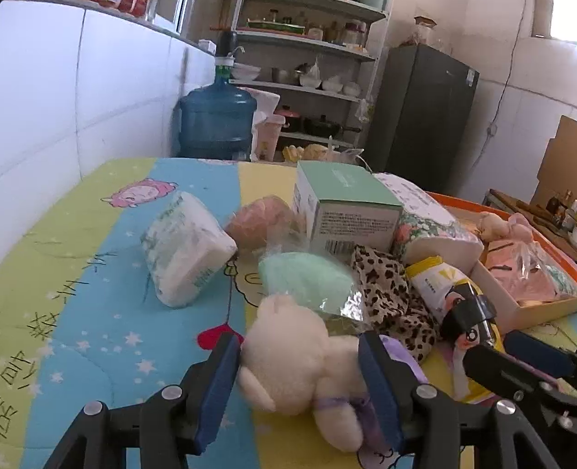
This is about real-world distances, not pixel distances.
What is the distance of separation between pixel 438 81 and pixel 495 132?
0.574 meters

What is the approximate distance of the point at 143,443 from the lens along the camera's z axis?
0.049 metres

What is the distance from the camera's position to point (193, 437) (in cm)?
5.8

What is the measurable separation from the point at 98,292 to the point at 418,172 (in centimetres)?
208.4

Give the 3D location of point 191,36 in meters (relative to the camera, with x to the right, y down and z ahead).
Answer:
(-0.606, -1.247, 1.350)

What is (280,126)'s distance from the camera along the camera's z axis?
1.340m

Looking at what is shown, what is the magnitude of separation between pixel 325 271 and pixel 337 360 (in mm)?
57

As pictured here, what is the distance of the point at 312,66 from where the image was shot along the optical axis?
170.7 cm

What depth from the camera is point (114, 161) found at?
0.387 metres

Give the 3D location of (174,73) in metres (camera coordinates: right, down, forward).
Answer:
(-0.347, -0.498, 0.703)

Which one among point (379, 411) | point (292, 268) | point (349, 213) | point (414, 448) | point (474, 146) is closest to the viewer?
point (414, 448)

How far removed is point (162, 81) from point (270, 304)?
741mm

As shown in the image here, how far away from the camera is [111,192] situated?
294 mm

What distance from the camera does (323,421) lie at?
0.096m

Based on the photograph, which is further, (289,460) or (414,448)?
(289,460)

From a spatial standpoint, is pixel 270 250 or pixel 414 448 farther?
pixel 270 250

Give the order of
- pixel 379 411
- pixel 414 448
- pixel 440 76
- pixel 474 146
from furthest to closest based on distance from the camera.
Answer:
pixel 474 146 > pixel 440 76 > pixel 379 411 > pixel 414 448

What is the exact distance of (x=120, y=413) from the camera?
0.062 metres

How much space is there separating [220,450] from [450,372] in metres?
0.147

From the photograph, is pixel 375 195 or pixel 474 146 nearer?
pixel 375 195

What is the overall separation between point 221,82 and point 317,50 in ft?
4.401

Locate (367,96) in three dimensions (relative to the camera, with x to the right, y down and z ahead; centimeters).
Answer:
(53.2, -97.0, 173.0)

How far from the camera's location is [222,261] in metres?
0.166
